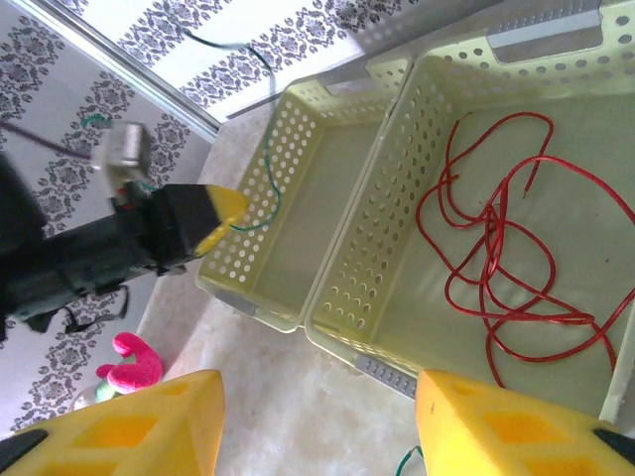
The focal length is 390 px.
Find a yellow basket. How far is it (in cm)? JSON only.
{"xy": [263, 270], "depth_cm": 52.8}
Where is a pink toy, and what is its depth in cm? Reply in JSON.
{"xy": [135, 374], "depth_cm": 53.5}
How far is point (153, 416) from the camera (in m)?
0.070
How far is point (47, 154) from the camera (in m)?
0.681
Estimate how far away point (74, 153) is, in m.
0.706
